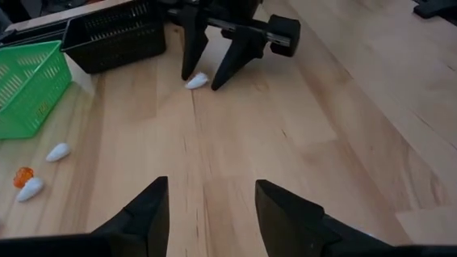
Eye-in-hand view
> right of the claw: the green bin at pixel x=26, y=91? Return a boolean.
False
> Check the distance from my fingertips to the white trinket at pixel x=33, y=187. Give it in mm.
244mm.
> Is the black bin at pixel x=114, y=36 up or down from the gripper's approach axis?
Up.
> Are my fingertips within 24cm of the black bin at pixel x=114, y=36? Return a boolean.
False
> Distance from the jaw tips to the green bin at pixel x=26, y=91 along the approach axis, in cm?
22.0cm.
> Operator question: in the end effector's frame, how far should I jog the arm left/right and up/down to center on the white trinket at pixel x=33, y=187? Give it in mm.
Left 185mm, then down 74mm.
